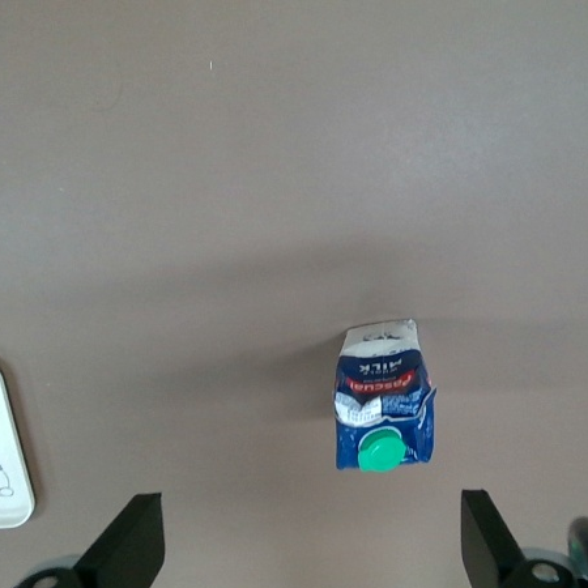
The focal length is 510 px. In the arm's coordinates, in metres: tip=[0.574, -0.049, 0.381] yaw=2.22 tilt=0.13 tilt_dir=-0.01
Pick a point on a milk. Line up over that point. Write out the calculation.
Milk: at (382, 408)
Spot straight below the gripper: (360, 293)
Offset right in the picture ~ 0.023 m
Offset up in the picture ~ -0.045 m
Picture right, in the arm's axes = (cos(yaw), sin(yaw)) = (cos(2.22), sin(2.22)) = (-0.605, 0.797)
Picture up, in the arm's axes = (-sin(yaw), cos(yaw)) = (-0.797, -0.605)
Move = offset right * picture right + offset up * picture up = 0.023 * (-0.605, 0.797) + (-0.045) * (-0.797, -0.605) = (0.022, 0.046) m
New position = tip + move = (0.574, -0.049) + (0.022, 0.046) = (0.596, -0.003) m
Distance to move = sqrt(0.022**2 + 0.046**2) = 0.051 m
Lined up before the move (within 0.02 m)? 0.051 >= 0.02, so no
